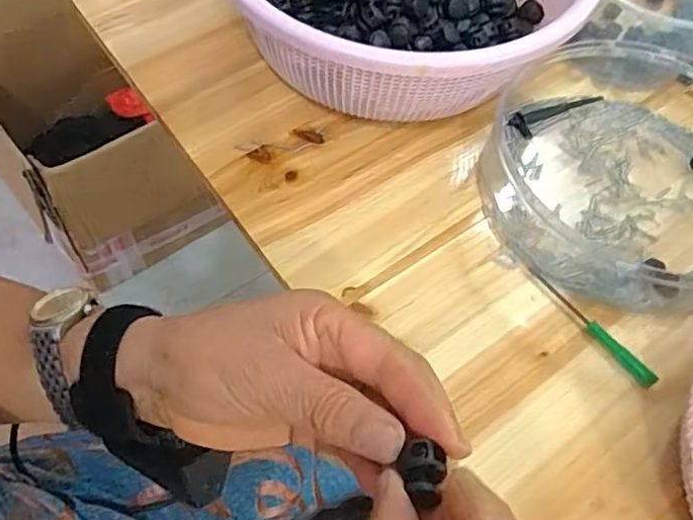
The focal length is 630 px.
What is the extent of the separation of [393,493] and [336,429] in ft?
0.103

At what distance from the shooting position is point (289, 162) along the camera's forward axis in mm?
464

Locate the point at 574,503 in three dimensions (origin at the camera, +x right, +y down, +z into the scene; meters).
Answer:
(0.124, 0.133, 0.359)

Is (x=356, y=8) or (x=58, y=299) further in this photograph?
(x=356, y=8)

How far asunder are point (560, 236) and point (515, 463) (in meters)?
0.159

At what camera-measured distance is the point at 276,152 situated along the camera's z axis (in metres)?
0.467

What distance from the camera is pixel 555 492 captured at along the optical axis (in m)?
0.361

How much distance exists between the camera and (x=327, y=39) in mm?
384

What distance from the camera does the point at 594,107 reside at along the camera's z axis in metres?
0.508

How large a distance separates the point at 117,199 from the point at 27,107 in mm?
429

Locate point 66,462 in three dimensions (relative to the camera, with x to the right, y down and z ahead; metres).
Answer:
(-0.224, 0.162, 0.496)

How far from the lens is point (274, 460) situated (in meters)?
0.591

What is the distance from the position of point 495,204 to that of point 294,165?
146 millimetres

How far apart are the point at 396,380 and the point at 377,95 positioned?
0.813 ft

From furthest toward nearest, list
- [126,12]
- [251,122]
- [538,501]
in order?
[126,12] → [251,122] → [538,501]

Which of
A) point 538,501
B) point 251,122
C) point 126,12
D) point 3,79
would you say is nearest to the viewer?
point 538,501

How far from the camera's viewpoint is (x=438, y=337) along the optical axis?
0.402m

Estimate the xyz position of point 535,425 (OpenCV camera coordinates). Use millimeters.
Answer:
(109, 96, 379)

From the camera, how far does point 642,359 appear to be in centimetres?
40.6

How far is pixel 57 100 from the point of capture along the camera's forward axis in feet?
4.197

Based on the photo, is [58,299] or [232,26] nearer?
[58,299]

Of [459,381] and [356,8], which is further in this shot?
[356,8]

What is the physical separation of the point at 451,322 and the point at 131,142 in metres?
0.704
